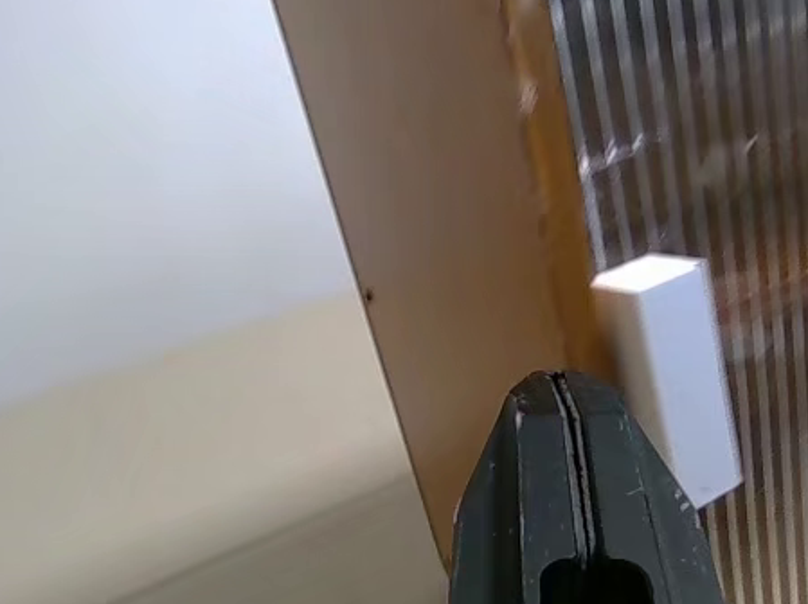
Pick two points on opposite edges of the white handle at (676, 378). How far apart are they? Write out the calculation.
Physical size ≈ 5.4 cm
Endpoints: (644, 255), (709, 502)
Size in pixels = √((709 - 644)² + (502 - 255)²) = 255 px
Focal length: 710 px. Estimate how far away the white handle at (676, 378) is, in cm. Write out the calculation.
Depth = focal length × physical size / size in pixels = 710 × 5.4 / 255 = 15.0 cm
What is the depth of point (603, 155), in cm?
13.6
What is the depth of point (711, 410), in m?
0.149
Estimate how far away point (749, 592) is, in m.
0.201
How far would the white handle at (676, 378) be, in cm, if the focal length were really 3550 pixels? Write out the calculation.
Depth = focal length × physical size / size in pixels = 3550 × 5.4 / 255 = 75.2 cm
